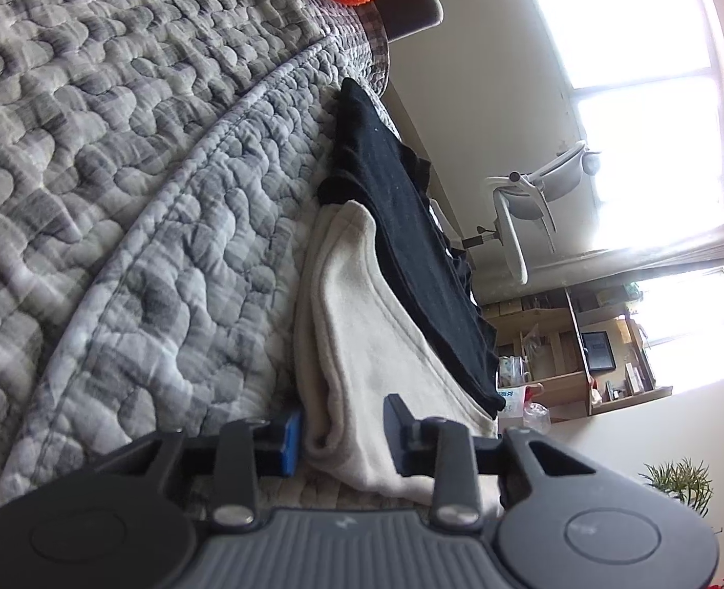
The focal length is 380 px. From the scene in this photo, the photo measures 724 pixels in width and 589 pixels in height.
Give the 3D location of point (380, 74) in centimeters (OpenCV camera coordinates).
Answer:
(3.8, -40.9, 63.0)

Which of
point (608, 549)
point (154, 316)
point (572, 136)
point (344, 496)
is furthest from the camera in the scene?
point (572, 136)

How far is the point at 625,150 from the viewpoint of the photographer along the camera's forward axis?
1.902m

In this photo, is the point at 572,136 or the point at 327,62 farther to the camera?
the point at 572,136

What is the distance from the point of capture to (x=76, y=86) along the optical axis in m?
0.106

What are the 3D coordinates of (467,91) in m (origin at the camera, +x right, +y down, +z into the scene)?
(0.608, -1.162, 1.916)

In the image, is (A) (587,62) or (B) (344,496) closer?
(B) (344,496)

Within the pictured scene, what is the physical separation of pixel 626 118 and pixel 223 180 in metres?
2.572

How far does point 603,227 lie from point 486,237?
3.535 ft

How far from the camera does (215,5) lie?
0.192 meters

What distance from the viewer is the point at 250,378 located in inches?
5.47

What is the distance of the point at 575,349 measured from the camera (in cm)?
220.0

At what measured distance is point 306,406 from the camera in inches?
5.90

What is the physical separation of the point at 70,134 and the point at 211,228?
0.071m

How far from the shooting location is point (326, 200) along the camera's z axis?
214 mm

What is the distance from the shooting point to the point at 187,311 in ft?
0.407

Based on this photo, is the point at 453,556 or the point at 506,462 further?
the point at 506,462

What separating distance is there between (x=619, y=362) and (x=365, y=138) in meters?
2.627

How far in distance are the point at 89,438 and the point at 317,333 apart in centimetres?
10.0

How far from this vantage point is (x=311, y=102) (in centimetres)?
25.1

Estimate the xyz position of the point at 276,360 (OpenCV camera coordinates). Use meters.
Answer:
(-0.035, 0.027, 0.155)

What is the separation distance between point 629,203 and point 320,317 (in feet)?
9.146

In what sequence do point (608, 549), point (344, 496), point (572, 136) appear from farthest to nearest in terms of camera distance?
point (572, 136) → point (344, 496) → point (608, 549)
